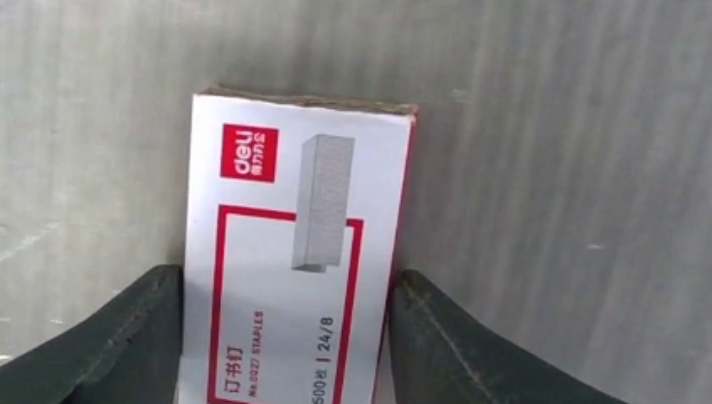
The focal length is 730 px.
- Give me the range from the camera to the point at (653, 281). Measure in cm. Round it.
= 15
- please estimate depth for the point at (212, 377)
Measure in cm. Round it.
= 14
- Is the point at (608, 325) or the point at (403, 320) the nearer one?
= point at (403, 320)
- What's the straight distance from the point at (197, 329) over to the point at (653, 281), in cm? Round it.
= 9
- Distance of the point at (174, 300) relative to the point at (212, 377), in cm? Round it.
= 2
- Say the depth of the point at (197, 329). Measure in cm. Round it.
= 14
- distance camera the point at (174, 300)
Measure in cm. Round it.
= 14
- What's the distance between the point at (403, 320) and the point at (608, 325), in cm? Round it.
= 5
